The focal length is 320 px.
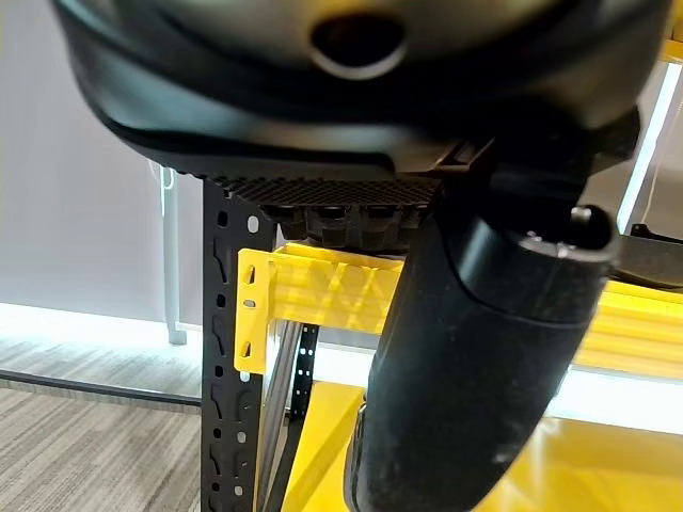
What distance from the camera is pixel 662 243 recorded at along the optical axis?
1.059 feet

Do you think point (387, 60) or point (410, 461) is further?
point (410, 461)

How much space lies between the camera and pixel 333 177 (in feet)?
0.213

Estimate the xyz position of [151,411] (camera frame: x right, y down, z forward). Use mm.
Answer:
(-582, 389, 900)

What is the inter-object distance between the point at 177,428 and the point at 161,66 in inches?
40.57

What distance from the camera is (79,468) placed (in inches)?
28.07

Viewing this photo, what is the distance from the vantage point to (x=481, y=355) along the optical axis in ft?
0.207

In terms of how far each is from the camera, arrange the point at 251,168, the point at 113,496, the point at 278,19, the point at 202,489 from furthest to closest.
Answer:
the point at 113,496 > the point at 202,489 > the point at 251,168 > the point at 278,19

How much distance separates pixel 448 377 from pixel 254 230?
0.742 feet

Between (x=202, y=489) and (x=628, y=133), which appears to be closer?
(x=628, y=133)

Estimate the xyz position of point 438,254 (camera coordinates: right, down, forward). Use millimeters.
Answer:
(16, -4, 64)

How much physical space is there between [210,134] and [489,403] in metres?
0.073

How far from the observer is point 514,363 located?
0.203 ft

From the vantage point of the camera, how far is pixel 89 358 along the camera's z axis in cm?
110.3

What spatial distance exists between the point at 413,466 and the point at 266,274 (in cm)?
21.1

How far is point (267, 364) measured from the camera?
0.295 m

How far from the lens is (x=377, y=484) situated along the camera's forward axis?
0.271 ft

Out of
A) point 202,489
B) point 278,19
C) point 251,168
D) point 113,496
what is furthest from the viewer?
point 113,496

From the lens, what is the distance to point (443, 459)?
7.3 cm

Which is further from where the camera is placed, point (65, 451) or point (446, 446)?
point (65, 451)

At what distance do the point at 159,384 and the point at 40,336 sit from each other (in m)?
0.580

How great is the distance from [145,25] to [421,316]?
0.215ft

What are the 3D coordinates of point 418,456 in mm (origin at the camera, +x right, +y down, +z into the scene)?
(14, 43, 75)
